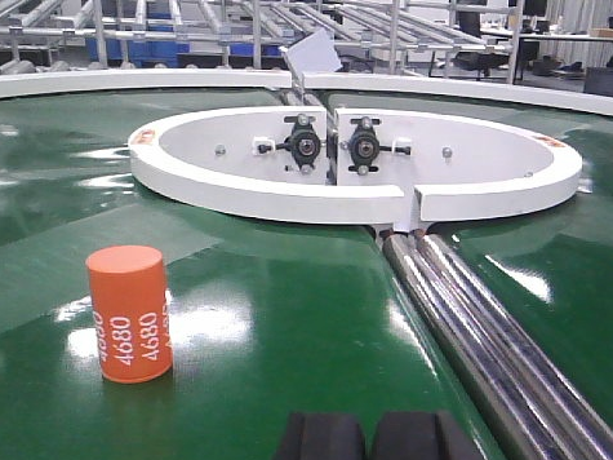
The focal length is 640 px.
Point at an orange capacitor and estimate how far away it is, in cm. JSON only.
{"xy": [127, 274], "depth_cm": 38.3}
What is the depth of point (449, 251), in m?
0.660
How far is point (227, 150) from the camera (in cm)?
108.7
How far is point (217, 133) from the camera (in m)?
1.065
